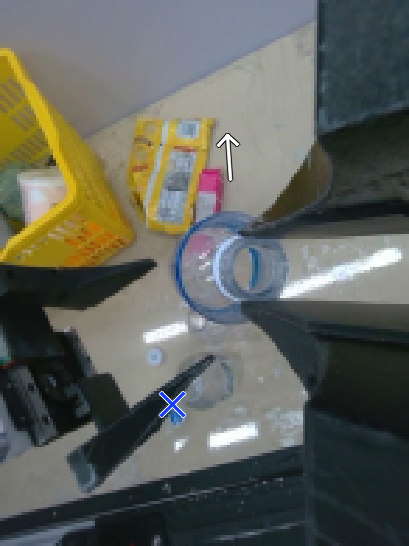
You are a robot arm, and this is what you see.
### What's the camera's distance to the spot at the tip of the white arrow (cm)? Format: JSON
{"result_cm": 65.0}

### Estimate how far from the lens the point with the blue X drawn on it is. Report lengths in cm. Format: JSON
{"result_cm": 23.1}

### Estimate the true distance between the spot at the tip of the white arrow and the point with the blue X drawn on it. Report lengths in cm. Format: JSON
{"result_cm": 54.9}

